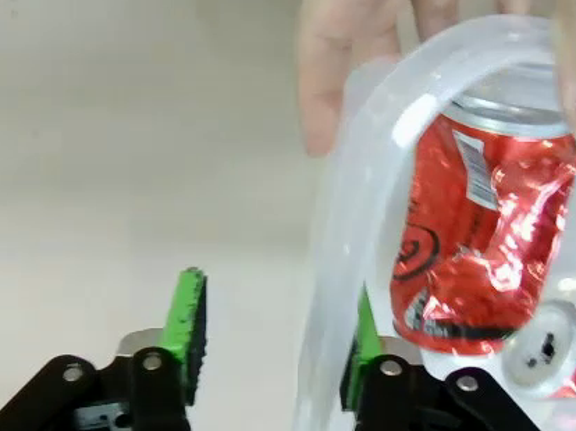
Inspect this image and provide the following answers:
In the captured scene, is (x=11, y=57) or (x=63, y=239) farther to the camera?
(x=63, y=239)

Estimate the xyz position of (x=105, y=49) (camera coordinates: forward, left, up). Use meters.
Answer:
(0.281, 0.111, 0.101)

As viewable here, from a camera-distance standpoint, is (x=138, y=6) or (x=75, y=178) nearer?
(x=138, y=6)

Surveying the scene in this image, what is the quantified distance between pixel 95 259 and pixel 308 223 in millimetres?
158

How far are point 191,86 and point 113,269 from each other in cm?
14.8

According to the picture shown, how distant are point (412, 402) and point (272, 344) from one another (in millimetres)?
328

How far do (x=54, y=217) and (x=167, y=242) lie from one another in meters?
0.083

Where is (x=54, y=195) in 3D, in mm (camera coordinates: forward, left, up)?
(320, 159, 12)

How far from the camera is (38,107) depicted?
0.289 metres

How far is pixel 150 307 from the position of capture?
37.8 cm

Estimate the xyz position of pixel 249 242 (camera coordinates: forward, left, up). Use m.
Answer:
(0.367, 0.028, -0.020)

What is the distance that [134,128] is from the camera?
30.9 centimetres

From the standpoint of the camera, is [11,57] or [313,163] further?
[313,163]

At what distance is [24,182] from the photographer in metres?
0.311

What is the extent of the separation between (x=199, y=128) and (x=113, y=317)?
169 mm

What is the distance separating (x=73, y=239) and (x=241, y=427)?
25.5cm

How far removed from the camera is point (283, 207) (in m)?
0.357

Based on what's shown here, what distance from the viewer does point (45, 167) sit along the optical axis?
30.9 centimetres

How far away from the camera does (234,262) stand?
0.372 metres

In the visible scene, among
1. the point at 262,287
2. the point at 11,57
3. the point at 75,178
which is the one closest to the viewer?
the point at 11,57

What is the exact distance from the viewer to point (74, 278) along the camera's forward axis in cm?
35.3

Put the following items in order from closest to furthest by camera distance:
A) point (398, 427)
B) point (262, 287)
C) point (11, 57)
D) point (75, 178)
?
point (398, 427) < point (11, 57) < point (75, 178) < point (262, 287)

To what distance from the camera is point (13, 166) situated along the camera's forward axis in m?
0.303
